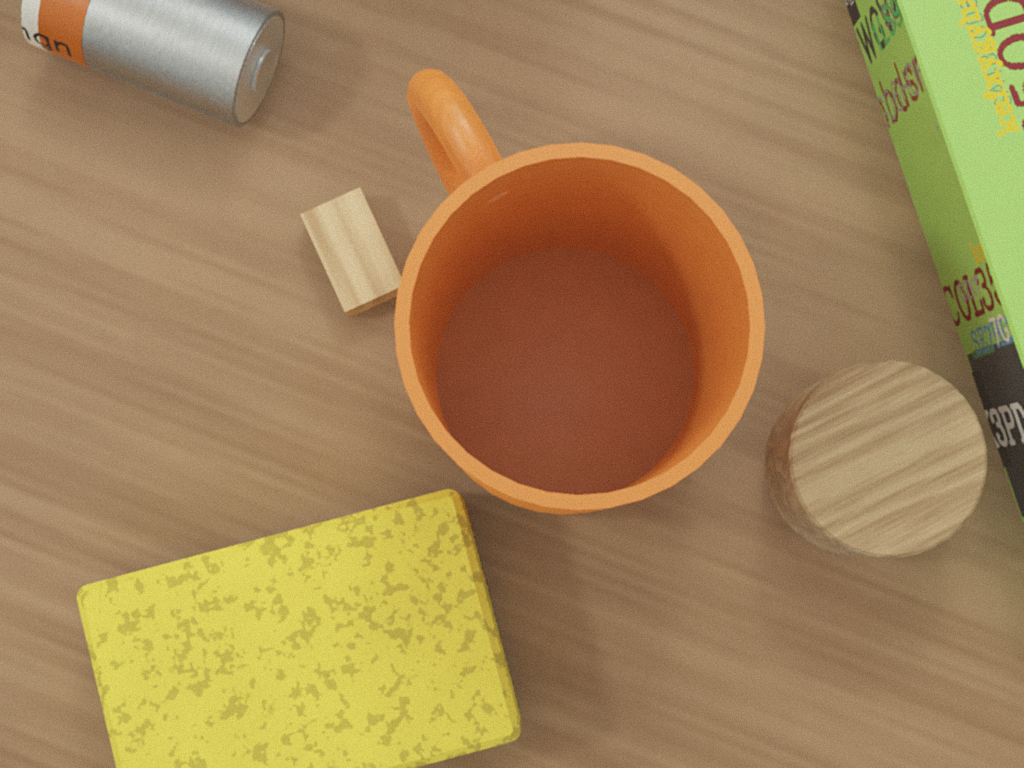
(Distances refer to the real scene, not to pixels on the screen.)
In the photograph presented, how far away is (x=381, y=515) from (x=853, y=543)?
116 mm

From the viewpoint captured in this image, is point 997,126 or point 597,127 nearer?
point 997,126

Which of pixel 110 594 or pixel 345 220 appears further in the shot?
pixel 345 220

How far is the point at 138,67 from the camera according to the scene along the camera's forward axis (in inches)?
15.42

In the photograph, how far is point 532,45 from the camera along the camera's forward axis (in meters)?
0.418

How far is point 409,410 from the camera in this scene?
409mm

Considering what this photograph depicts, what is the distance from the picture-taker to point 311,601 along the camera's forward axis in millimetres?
371

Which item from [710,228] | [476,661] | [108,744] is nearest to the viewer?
[710,228]

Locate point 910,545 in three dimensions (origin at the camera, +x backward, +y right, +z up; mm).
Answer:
(-367, 97, -40)

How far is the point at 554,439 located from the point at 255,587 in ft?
0.292

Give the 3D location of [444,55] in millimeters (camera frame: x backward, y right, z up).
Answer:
(-418, -19, 92)

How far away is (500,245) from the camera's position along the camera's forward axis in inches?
15.07

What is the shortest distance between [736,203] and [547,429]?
82 millimetres

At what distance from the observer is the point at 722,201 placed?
0.414m

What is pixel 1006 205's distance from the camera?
372 mm

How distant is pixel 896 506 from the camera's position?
368 millimetres

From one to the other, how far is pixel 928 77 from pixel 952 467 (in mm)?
97

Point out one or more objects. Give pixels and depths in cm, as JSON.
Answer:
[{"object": "mug", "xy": [571, 316], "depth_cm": 40.7}, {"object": "sponge", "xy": [308, 648], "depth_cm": 37.0}]
